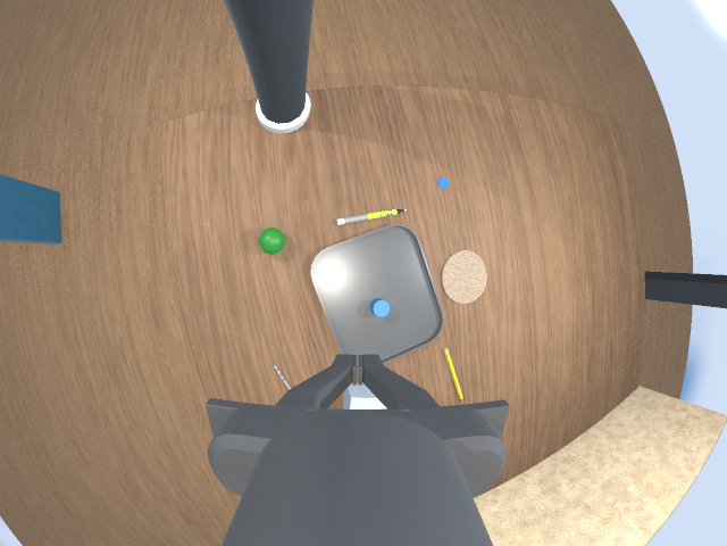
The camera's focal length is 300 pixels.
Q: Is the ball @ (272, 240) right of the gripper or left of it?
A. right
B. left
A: B
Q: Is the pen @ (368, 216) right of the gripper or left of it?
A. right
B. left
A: A
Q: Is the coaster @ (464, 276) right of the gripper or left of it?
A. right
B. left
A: A
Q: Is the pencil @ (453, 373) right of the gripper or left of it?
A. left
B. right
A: B
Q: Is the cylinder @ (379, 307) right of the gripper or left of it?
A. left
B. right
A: B
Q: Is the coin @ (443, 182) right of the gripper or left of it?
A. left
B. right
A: B
